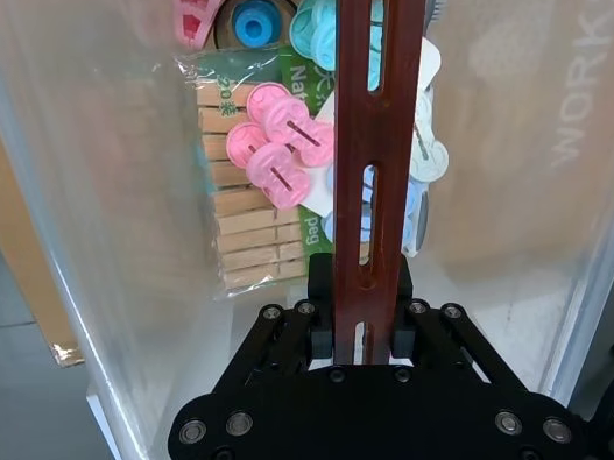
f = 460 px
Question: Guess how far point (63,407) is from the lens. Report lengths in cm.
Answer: 113.3 centimeters.

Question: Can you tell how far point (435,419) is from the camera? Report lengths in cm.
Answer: 11.1 centimeters.

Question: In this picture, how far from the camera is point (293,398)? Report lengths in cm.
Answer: 11.8 centimeters.

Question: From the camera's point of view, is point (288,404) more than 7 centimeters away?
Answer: Yes.

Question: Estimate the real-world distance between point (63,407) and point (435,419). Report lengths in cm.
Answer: 125.6 centimeters.

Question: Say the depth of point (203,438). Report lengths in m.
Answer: 0.110 meters.

